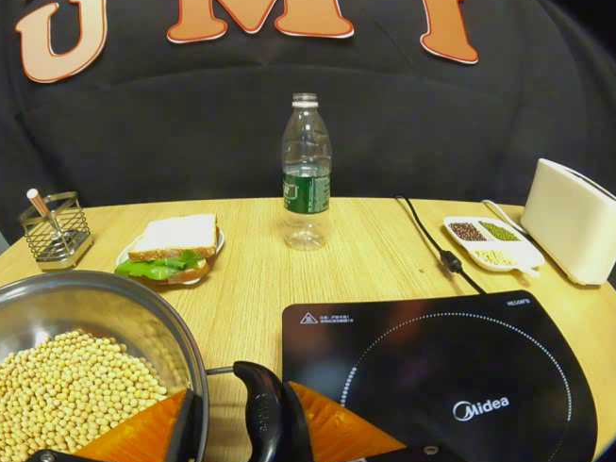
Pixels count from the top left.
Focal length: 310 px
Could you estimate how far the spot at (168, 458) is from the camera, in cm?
~6 centimetres
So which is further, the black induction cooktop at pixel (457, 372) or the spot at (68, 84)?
the spot at (68, 84)
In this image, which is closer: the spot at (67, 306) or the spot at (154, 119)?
the spot at (67, 306)
